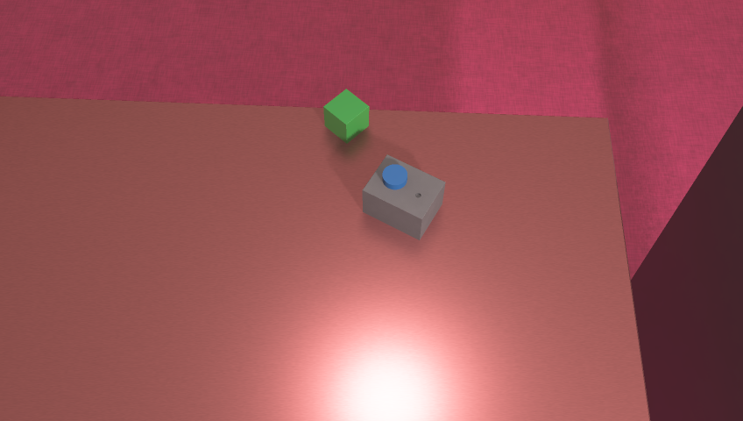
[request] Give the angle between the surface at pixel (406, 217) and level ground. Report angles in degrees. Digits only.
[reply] 89
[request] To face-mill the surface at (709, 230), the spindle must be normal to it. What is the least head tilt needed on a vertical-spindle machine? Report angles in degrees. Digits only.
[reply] 90
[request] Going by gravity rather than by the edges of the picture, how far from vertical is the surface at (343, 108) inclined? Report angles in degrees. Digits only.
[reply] 90
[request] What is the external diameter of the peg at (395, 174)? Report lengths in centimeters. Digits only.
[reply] 3.4
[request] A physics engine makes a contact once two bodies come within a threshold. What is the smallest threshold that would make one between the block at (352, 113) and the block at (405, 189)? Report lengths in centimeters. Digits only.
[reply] 8.4
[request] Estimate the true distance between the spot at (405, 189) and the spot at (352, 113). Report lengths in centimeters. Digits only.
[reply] 15.7
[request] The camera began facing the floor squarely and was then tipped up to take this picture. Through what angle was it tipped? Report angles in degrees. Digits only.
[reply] 31
